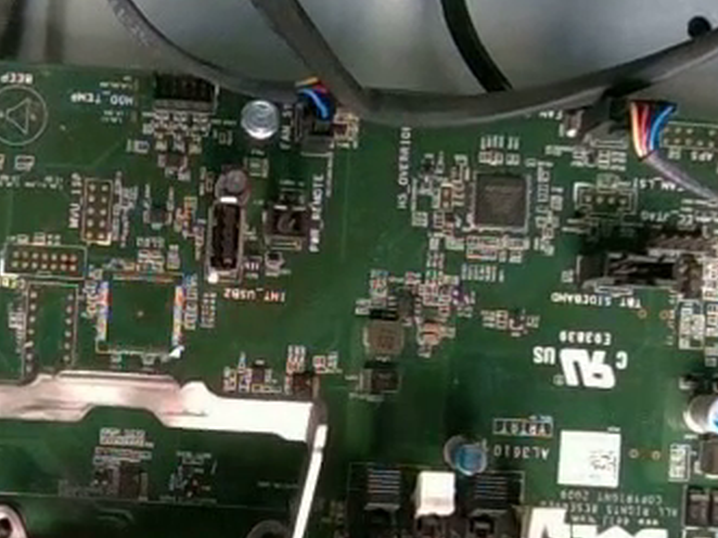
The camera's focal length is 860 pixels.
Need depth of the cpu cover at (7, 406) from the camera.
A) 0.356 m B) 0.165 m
B
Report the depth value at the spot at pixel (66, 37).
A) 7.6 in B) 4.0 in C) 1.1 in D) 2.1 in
A
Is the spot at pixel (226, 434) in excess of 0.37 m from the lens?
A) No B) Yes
A
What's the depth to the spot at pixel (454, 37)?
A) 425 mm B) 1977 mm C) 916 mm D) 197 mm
D
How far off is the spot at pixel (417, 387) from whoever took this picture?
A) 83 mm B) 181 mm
B
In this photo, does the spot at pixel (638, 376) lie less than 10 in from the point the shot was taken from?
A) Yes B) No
A
